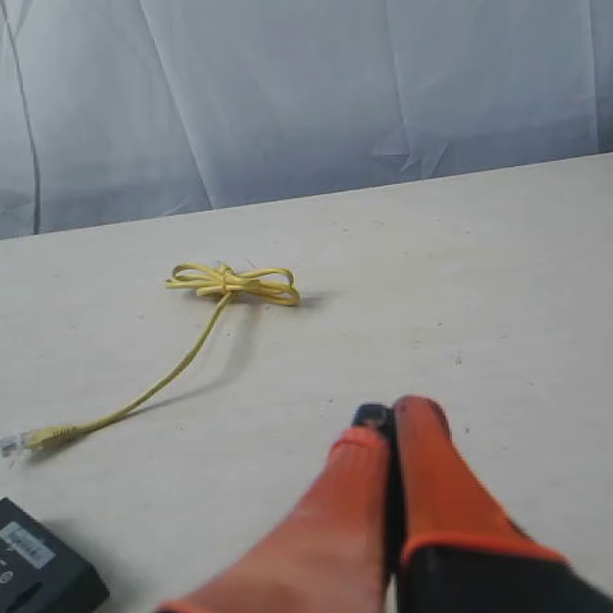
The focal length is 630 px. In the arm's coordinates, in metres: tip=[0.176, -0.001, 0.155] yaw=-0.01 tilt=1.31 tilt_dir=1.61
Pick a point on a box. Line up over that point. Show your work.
Box: at (37, 570)
Spot straight below the gripper: below the image
Offset right in the image ≈ -0.194 m
Offset up in the image ≈ 0.083 m
Image right, in the arm's axes = (cos(yaw), sin(yaw)) = (cos(-0.01), sin(-0.01)) = (1.000, -0.010)
Image up, in the arm's axes = (-sin(yaw), cos(yaw)) = (0.010, 1.000)
Move = offset right × image right + offset up × image up = -0.194 × (1.000, -0.010) + 0.083 × (0.010, 1.000) = (-0.193, 0.085) m
Target = tip + move = (0.176, -0.001) + (-0.193, 0.085) = (-0.017, 0.084) m
Distance to move = √((-0.193)² + 0.085²) = 0.211 m
Already lined up (within 0.02 m)? 0.211 ≥ 0.02, so no
